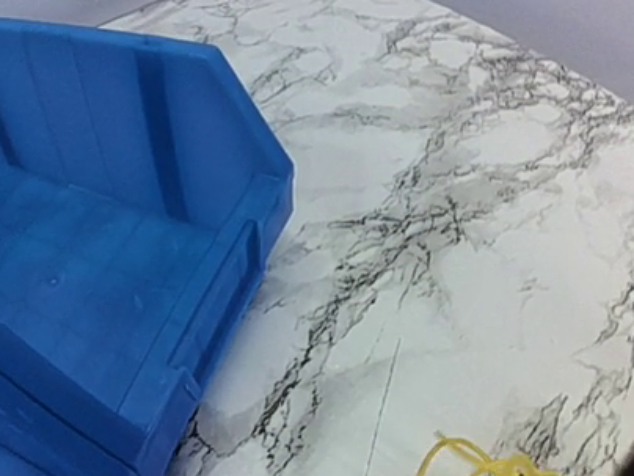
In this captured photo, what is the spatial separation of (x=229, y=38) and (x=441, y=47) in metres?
0.186

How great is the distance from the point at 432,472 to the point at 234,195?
159 millimetres

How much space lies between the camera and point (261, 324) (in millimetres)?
257

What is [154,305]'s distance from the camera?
0.847ft

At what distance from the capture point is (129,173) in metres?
0.279

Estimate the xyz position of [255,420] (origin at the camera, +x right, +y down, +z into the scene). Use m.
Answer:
(-0.029, 0.080, 0.224)

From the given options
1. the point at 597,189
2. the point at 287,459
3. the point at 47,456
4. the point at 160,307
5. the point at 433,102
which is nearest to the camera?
the point at 47,456

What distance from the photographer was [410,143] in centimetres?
34.7

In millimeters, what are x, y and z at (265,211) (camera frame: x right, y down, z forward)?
(-22, -12, 230)

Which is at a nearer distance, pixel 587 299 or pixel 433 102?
pixel 587 299

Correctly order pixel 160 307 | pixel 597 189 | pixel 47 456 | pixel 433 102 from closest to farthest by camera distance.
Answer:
1. pixel 47 456
2. pixel 160 307
3. pixel 597 189
4. pixel 433 102

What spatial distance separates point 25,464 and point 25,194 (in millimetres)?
174

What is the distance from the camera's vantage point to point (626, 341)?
248 mm

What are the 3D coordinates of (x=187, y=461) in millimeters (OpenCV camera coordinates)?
(-58, 95, 211)

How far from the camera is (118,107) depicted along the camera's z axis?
0.806ft

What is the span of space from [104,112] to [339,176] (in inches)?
5.73

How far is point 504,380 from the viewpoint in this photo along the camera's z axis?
0.775 feet

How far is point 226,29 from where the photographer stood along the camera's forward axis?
44.9cm

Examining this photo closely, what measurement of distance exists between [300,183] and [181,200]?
0.077m

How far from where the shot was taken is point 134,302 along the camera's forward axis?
0.259 m

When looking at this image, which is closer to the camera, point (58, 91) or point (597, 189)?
point (58, 91)

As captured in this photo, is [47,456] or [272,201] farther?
[272,201]

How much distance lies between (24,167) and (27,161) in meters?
0.011
